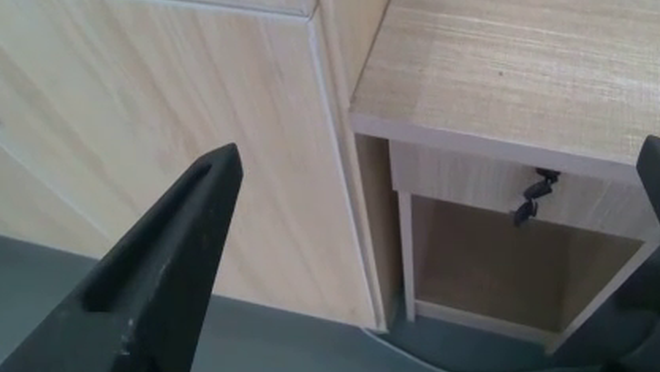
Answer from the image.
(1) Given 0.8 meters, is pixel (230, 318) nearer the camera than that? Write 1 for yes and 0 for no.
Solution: 0
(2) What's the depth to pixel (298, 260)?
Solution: 0.754 meters
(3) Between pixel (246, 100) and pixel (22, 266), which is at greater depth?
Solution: pixel (22, 266)
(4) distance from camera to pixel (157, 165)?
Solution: 0.597 meters
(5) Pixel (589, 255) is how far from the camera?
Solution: 0.773 meters
